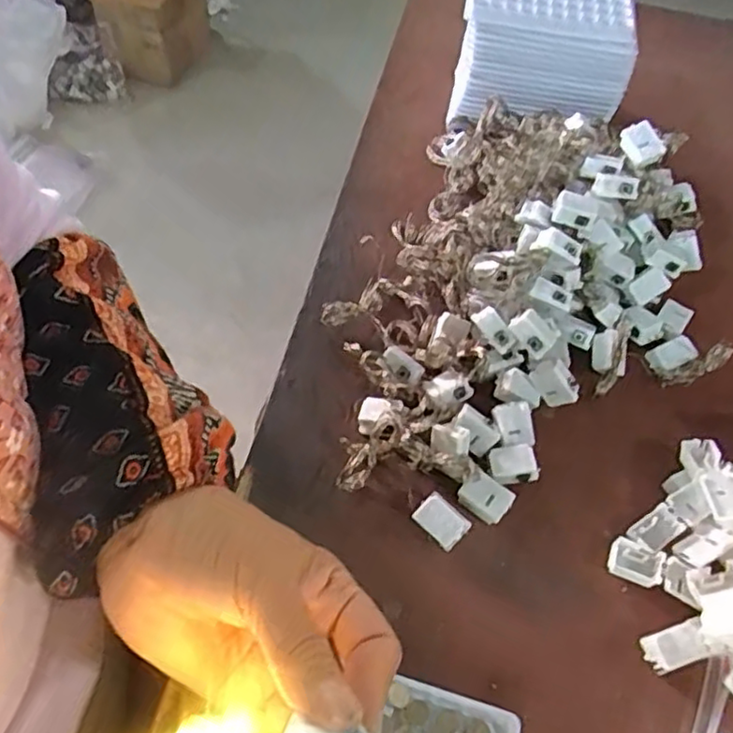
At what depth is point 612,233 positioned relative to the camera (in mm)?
448

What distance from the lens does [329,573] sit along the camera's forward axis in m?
0.262

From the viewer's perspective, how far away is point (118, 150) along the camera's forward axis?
1562 mm

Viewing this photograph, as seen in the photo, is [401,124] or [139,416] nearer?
[139,416]

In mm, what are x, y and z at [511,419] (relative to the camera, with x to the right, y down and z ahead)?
(85, 32, 389)

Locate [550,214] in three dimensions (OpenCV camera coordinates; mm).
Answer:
(118, -97, 426)

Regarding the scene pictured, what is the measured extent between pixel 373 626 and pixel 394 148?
44.8 centimetres

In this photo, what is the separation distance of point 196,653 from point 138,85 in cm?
183.5

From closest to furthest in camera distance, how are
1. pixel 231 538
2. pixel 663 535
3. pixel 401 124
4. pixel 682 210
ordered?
1. pixel 231 538
2. pixel 663 535
3. pixel 682 210
4. pixel 401 124

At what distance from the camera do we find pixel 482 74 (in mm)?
543

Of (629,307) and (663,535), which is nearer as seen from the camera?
(663,535)

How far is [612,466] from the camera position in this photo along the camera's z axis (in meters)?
0.401

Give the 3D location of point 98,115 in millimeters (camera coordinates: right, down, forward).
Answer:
(-652, -610, 1595)

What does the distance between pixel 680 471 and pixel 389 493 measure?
0.170 metres

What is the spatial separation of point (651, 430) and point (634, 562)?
9.4cm

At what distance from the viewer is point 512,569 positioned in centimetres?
34.9

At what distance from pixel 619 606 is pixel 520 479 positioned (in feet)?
0.268

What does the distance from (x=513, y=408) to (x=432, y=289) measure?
0.103m

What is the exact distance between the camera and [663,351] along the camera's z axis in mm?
438

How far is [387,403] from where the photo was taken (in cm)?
38.8

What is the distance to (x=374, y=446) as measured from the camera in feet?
1.201

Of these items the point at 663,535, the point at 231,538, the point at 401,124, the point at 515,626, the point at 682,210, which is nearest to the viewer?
the point at 231,538

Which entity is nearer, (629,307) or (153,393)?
(153,393)
